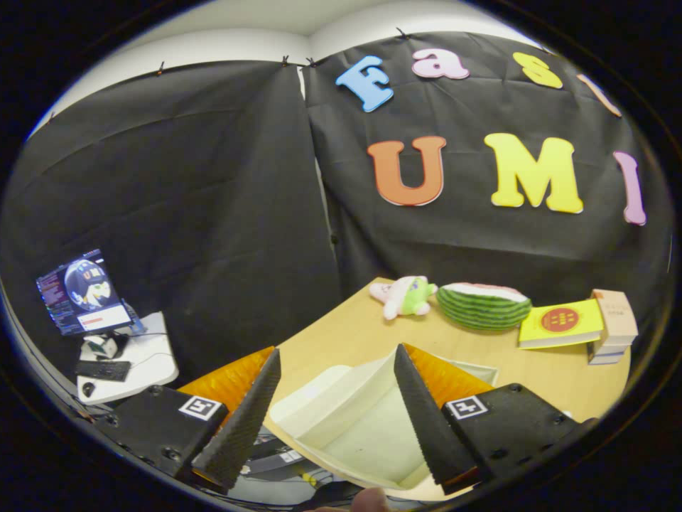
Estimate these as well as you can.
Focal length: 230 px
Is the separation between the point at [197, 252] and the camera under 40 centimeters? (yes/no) No
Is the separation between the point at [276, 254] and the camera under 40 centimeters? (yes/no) No
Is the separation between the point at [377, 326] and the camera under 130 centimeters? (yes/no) Yes
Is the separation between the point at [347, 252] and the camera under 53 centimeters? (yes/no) No
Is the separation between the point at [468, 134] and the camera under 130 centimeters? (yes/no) Yes
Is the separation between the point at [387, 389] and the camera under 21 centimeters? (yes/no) No
